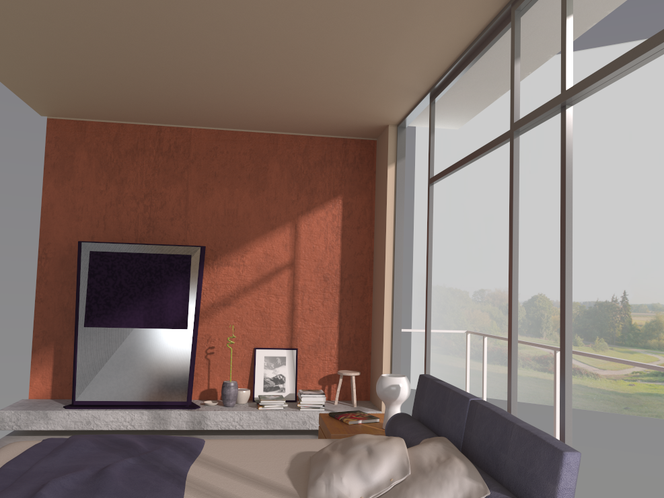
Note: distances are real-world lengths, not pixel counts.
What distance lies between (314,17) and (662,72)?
20225 millimetres

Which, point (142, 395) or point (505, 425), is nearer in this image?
point (505, 425)

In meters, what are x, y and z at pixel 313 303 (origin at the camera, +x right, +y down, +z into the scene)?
(-0.20, 0.59, 6.45)

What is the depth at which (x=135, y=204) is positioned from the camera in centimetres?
627

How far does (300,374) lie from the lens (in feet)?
20.9

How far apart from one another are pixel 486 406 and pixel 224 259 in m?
4.20

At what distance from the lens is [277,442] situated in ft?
11.2

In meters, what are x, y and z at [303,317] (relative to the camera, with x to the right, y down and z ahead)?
(-0.30, 0.74, 6.43)

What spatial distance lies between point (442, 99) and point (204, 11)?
236 centimetres

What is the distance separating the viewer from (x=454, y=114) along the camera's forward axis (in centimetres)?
571

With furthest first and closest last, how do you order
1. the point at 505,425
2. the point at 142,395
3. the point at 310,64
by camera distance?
1. the point at 142,395
2. the point at 310,64
3. the point at 505,425

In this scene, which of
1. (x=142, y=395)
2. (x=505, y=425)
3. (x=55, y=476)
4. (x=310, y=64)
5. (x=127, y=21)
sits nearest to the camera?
(x=505, y=425)

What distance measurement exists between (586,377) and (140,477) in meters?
20.6

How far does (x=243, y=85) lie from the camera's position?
16.6 ft

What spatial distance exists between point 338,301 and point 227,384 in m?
1.47

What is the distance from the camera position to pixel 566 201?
9.39 feet

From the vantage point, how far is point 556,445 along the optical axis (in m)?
2.02

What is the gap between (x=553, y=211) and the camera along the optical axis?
21.5 m

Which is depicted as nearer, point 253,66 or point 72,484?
point 72,484

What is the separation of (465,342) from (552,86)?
1006cm

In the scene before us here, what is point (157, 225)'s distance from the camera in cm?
628

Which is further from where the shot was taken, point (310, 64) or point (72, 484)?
point (310, 64)

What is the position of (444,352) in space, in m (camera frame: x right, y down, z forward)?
(4.38, 4.03, 23.23)
